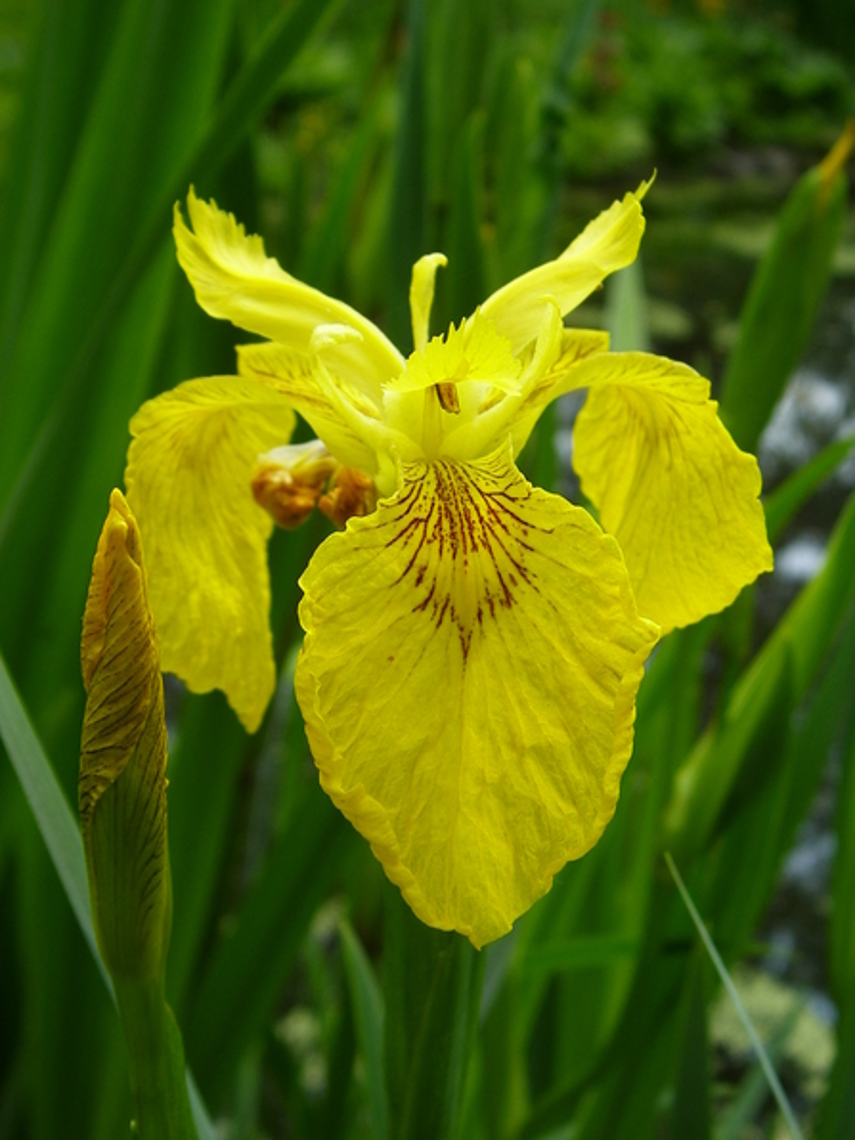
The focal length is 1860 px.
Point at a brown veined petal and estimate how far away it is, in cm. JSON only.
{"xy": [473, 687], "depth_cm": 22.0}
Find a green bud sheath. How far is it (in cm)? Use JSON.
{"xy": [123, 760], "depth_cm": 22.0}
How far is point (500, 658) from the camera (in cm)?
22.2
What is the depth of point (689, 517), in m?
0.264
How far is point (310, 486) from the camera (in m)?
0.269
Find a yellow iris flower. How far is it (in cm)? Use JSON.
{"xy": [442, 553], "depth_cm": 23.0}
